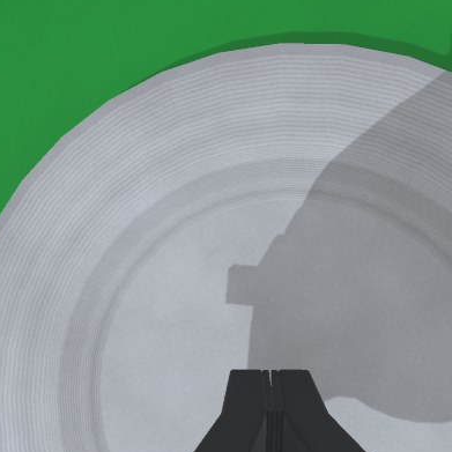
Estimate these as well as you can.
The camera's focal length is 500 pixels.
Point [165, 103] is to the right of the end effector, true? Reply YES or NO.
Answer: NO
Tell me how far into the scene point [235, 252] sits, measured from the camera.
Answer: 16.0 centimetres
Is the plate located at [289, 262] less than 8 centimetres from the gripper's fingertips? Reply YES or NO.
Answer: YES
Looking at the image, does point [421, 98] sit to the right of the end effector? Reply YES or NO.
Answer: YES
